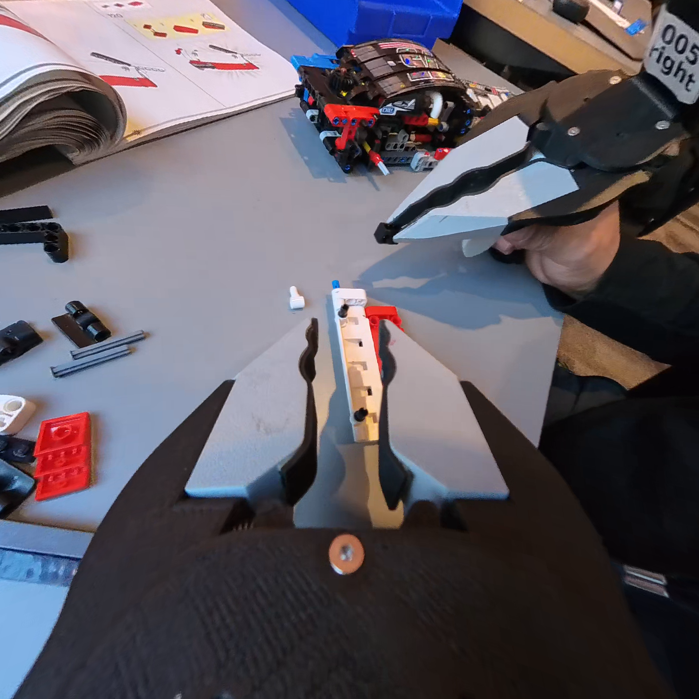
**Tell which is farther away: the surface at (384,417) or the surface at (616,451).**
The surface at (616,451)

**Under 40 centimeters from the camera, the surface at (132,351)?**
Yes

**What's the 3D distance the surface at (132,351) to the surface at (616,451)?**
32.0 centimeters

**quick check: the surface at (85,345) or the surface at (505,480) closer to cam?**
The surface at (505,480)

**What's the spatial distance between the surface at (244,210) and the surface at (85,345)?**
13.7 centimeters

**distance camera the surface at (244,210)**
22.1 centimeters

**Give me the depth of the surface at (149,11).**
30.7 centimeters

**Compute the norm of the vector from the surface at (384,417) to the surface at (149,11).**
48.7 centimeters

